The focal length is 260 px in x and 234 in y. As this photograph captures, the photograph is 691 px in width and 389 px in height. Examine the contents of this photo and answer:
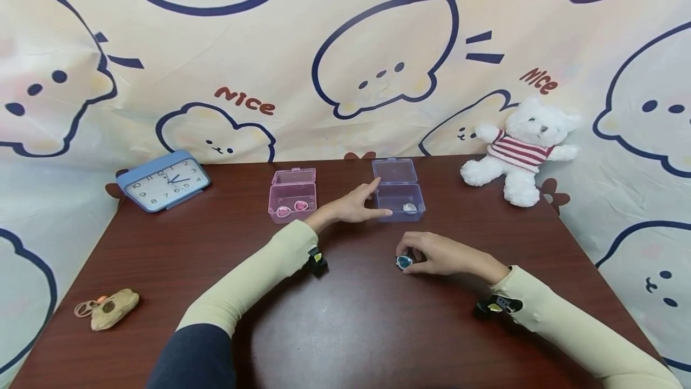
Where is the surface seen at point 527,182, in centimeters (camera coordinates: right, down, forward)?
(41.2, -3.3, 60.6)

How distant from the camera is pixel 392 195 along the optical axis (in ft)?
2.052

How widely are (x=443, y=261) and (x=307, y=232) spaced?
23.3cm

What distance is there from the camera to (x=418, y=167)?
2.298 ft

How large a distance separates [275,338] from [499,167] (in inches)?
24.83

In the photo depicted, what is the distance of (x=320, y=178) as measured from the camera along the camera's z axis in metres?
0.679

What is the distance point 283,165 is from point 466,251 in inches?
19.41

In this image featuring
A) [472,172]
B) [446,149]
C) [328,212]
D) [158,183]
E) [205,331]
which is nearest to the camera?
[205,331]

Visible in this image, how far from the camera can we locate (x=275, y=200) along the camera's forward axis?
586 millimetres

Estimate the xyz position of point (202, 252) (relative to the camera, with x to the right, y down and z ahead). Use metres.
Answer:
(-0.291, 0.125, 0.504)

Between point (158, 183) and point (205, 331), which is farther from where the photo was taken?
point (158, 183)

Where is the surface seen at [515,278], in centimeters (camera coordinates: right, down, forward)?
(24.6, 13.9, 38.9)

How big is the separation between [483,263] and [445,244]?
0.065 metres

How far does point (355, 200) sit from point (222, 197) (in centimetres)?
33.1

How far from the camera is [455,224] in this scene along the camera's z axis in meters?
0.563

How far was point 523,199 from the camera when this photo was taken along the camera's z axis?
22.71 inches

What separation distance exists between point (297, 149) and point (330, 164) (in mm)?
96

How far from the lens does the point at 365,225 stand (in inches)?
22.31

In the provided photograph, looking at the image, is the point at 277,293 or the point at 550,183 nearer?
the point at 277,293

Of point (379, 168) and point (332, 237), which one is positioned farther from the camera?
point (379, 168)

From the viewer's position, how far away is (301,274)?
0.489 m

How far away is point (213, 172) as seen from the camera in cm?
65.5

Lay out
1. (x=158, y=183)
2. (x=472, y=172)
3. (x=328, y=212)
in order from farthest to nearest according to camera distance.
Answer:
(x=472, y=172) → (x=158, y=183) → (x=328, y=212)
